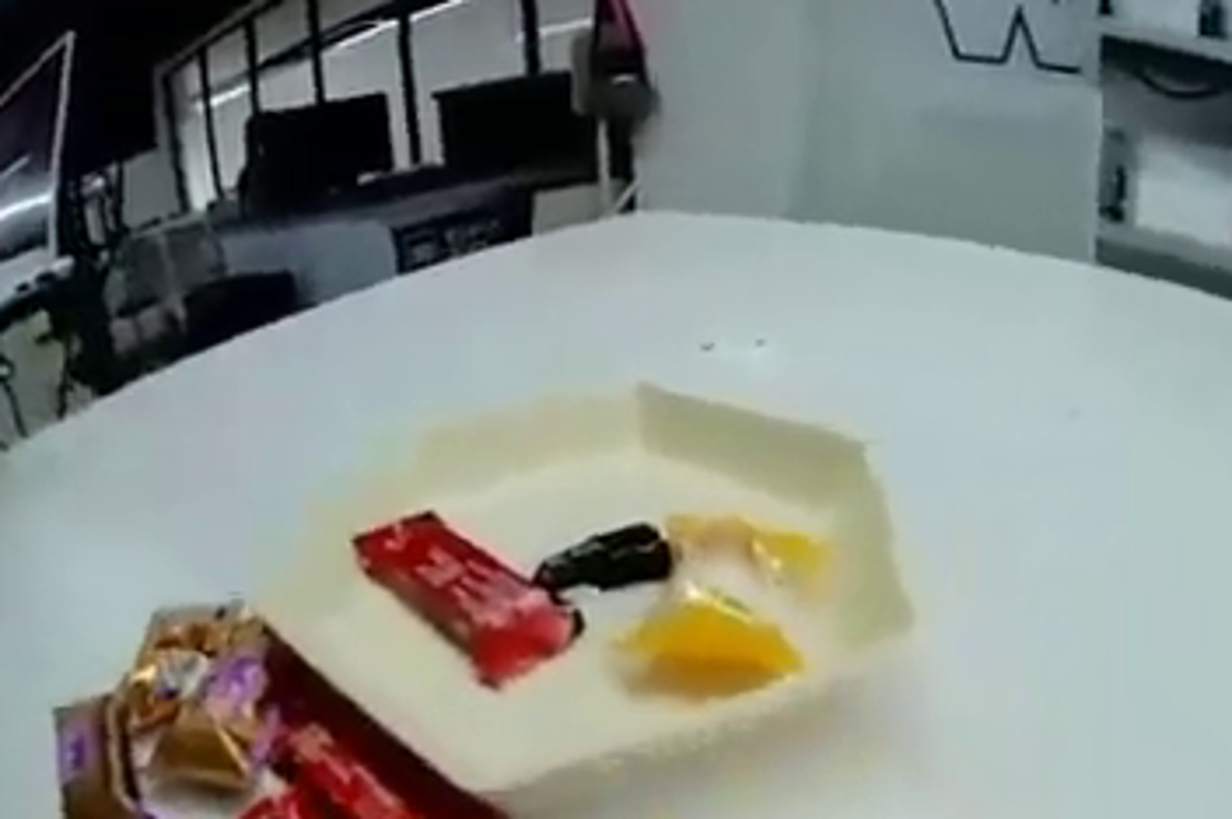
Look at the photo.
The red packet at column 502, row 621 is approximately 3 centimeters in width.
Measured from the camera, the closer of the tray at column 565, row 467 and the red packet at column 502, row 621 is the red packet.
